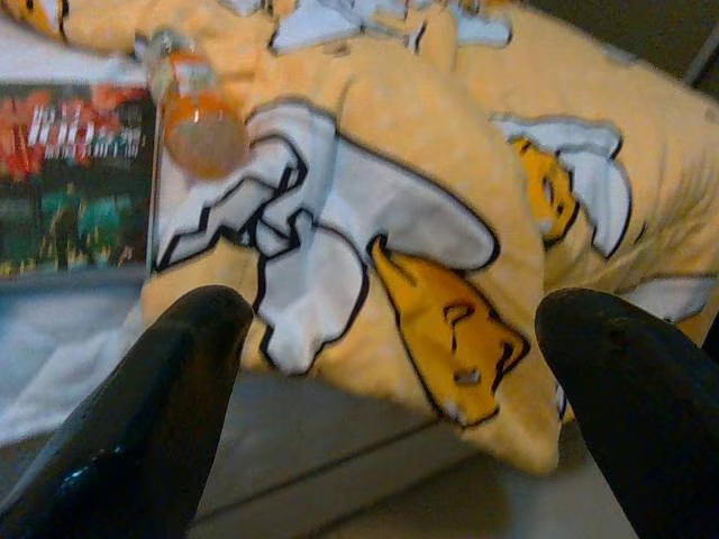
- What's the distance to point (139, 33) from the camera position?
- Maybe 17.5 in.
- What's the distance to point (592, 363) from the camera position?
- Maybe 3.3 in.
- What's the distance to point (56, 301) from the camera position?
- Maybe 11.4 in.
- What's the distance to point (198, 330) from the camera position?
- Maybe 3.0 in.
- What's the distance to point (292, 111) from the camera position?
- Maybe 13.5 in.
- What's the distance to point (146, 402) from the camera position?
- Maybe 2.4 in.
